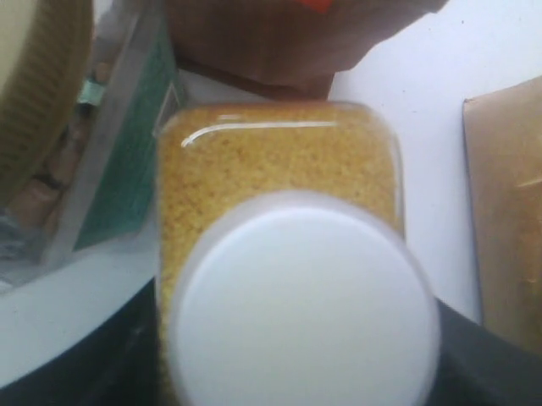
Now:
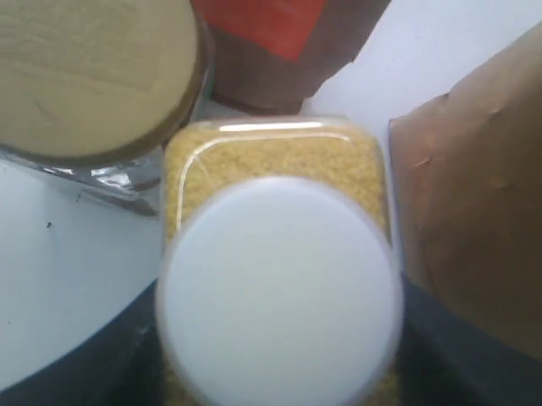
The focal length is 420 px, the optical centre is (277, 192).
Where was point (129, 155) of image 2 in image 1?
out of view
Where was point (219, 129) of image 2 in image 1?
moved
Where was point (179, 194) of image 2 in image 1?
moved
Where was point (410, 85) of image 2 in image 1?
[501, 43]
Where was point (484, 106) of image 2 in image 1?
out of view
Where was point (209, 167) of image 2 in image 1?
moved
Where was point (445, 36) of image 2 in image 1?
out of view
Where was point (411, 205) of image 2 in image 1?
[505, 246]
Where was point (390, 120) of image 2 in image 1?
[466, 101]
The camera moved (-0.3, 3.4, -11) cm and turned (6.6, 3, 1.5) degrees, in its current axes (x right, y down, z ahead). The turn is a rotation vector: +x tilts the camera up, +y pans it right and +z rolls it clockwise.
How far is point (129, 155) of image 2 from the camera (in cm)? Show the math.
Same point in image 1: out of view, so can't triangulate
Depth ≈ 16.1 cm
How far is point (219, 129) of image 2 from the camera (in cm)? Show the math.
Same point in image 1: it moved, so can't triangulate
Depth ≈ 9.1 cm
